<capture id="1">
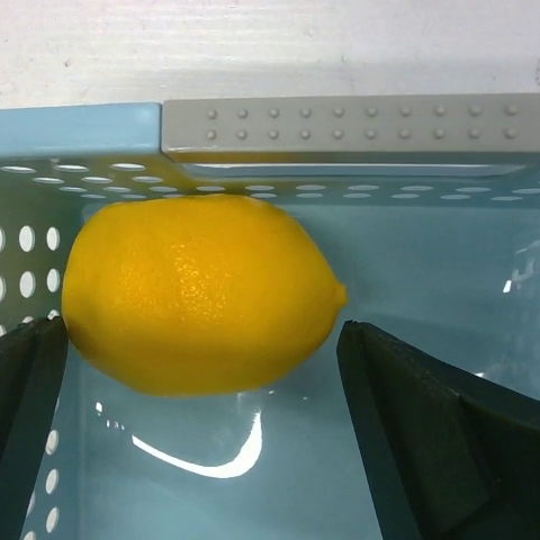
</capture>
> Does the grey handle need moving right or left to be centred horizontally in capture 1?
left
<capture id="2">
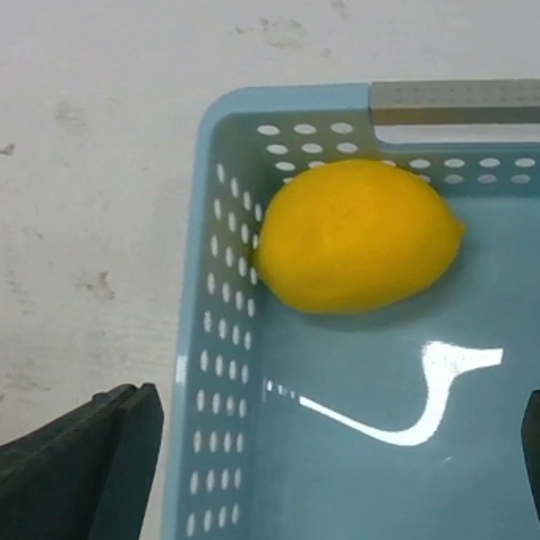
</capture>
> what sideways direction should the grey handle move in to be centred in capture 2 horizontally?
left
